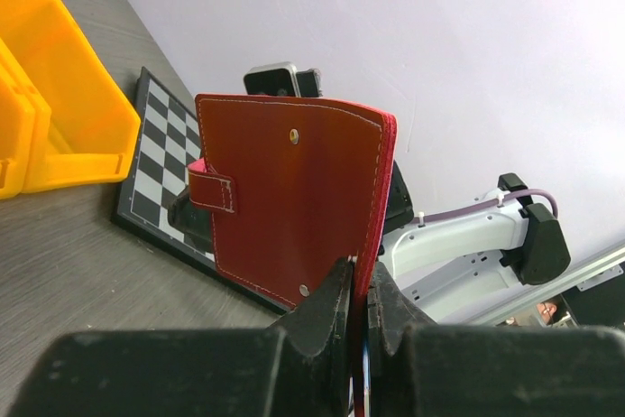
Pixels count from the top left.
Tell me the sideways offset of the yellow bin @ [81, 155] relative to the end effector.
a) 24.6 centimetres left
b) 24.6 centimetres right

a)

Going 2.2 centimetres along the direction the fingers point: short of the red card holder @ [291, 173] still?
a) Yes
b) No

a)

does the gripper need to shift right to line up with the red card holder
a) No
b) Yes

a)

What's the forward offset of the yellow bin @ [81, 155] from the fingertips along the tool axis?
a) 18.0 centimetres
b) 7.1 centimetres
c) 11.3 centimetres

a)

